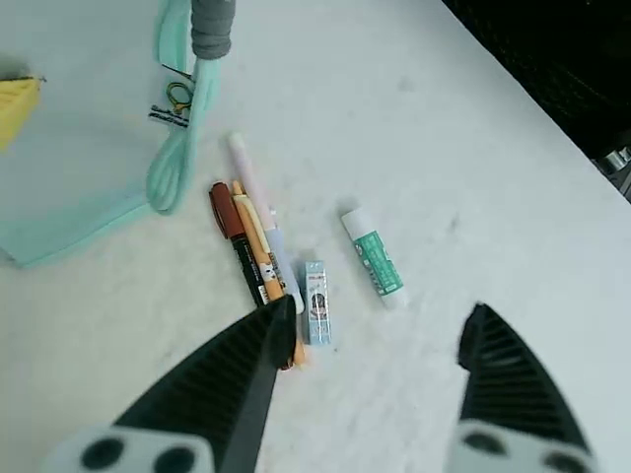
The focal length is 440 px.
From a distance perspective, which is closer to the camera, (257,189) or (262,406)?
(262,406)

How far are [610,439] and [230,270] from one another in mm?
349

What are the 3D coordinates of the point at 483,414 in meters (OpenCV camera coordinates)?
(0.029, 0.033, 0.083)

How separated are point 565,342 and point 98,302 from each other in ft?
1.210

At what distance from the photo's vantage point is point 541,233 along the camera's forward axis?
1.317 feet

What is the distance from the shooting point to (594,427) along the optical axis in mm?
374

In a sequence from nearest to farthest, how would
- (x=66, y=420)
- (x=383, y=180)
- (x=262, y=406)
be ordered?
(x=262, y=406)
(x=66, y=420)
(x=383, y=180)

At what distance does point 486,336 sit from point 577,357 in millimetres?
336

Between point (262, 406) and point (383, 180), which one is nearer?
point (262, 406)

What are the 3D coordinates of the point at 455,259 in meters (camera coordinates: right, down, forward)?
(0.109, 0.019, 0.372)

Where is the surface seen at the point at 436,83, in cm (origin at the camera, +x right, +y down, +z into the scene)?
(10.0, -13.9, 40.3)

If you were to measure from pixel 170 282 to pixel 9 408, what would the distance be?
0.115 meters

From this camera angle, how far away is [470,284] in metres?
0.370

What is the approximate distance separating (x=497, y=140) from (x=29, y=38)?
383mm

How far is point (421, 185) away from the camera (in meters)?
0.377

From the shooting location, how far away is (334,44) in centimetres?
38.3

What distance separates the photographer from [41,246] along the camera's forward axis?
0.286 meters

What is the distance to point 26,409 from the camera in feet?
0.866

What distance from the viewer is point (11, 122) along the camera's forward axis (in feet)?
0.531

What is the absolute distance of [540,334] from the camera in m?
0.379

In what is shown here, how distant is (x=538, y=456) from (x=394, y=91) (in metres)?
0.358

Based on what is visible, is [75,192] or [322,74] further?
[322,74]

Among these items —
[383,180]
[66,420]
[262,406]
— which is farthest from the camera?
[383,180]
